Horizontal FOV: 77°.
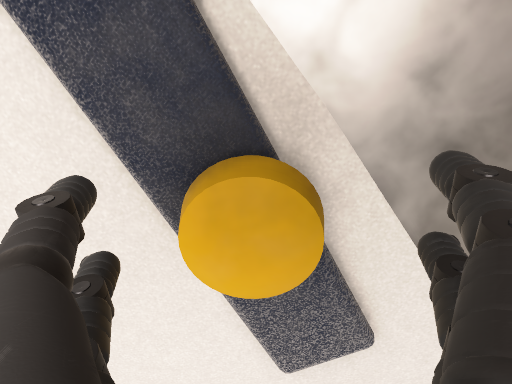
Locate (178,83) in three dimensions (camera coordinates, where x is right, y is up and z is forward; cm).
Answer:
(-5.7, 8.0, 23.6)

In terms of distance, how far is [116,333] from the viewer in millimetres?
387

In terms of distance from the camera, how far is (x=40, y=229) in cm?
8.6

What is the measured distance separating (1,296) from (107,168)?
9.96 inches

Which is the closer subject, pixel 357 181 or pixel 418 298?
pixel 357 181

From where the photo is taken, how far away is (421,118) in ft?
0.88

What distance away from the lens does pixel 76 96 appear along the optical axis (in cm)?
24.3

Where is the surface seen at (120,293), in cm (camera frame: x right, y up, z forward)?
(-15.3, -11.4, 35.9)

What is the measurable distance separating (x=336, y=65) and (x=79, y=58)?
7.56 inches

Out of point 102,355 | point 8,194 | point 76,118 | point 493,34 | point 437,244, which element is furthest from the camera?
point 8,194

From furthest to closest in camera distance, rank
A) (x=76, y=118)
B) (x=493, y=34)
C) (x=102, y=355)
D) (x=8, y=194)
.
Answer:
(x=8, y=194) → (x=76, y=118) → (x=493, y=34) → (x=102, y=355)

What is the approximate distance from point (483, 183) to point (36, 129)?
0.32m

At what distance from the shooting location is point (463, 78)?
9.98 inches

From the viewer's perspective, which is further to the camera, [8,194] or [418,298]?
[418,298]

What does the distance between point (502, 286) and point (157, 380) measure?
0.47 metres

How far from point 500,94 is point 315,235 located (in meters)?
0.19

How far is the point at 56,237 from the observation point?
86 mm

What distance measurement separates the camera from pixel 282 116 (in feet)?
0.88

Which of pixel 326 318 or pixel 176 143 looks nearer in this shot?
pixel 176 143

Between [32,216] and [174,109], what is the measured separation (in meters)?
0.17

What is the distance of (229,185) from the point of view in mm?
218

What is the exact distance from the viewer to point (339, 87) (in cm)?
25.9

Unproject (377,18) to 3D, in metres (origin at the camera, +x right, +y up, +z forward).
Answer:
(0.090, 0.129, 0.237)
